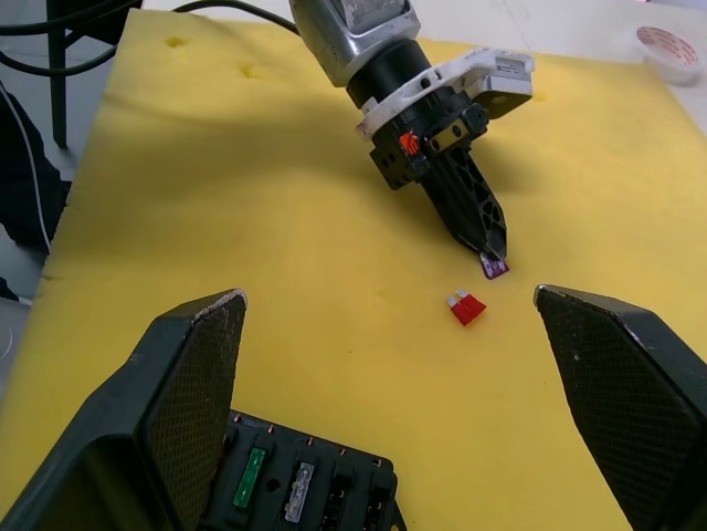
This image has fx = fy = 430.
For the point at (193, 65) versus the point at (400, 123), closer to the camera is the point at (400, 123).
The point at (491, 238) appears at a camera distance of 27 cm.
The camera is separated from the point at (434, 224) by 28 cm.
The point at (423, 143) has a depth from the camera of 25 cm.
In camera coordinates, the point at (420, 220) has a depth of 28 cm.
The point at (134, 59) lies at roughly 31 cm from the camera.
